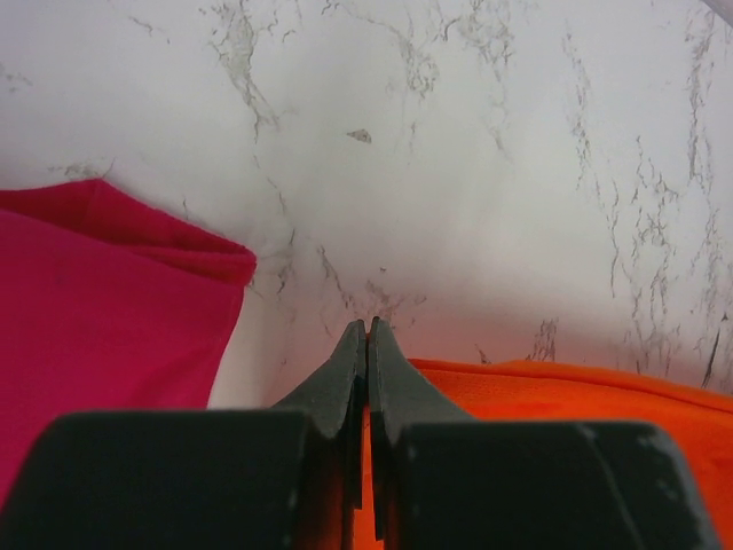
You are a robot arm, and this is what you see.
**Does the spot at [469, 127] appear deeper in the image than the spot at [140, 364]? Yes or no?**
yes

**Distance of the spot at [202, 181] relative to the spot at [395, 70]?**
Just about 4.0 in.

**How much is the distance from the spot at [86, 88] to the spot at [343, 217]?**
That's roughly 4.3 in.

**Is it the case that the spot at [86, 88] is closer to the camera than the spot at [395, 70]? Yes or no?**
yes

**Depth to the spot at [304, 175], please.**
I'd say 7.7 in.

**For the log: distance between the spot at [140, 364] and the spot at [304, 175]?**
I'd say 3.9 in.

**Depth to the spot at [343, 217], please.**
Maybe 8.1 in.

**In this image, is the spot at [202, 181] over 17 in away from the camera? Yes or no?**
no

